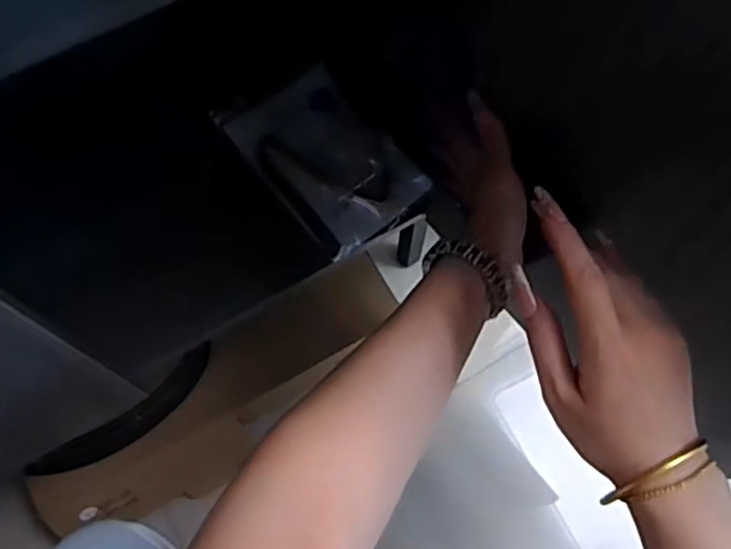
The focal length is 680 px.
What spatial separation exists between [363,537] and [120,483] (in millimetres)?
533

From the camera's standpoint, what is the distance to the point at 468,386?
0.86 meters

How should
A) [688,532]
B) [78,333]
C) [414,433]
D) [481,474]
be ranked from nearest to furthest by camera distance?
1. [688,532]
2. [414,433]
3. [78,333]
4. [481,474]

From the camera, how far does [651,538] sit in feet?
1.09

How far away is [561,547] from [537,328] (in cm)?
52.5

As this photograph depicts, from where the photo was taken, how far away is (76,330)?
0.75 metres

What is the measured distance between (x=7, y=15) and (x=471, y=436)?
2.420 ft

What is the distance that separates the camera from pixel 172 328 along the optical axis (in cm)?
77.8

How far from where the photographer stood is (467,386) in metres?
0.86

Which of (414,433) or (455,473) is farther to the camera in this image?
(455,473)

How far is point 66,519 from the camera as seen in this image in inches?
30.56

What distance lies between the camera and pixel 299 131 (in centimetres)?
74.3

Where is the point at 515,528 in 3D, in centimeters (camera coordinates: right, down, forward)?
(17.9, 30.3, 80.3)

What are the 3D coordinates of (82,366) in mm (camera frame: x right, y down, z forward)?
(-236, 77, 568)

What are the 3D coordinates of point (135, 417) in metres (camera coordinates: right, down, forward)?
(-0.264, 0.164, 0.778)

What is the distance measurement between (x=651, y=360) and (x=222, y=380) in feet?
1.90

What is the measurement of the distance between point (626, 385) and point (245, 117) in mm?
540

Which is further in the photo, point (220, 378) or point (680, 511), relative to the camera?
point (220, 378)

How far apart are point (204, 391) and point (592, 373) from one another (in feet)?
1.87

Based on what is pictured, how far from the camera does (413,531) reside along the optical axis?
84.0 centimetres

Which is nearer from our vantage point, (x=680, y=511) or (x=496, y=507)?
(x=680, y=511)

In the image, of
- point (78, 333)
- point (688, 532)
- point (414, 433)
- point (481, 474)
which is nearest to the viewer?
point (688, 532)

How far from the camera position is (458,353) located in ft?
1.38
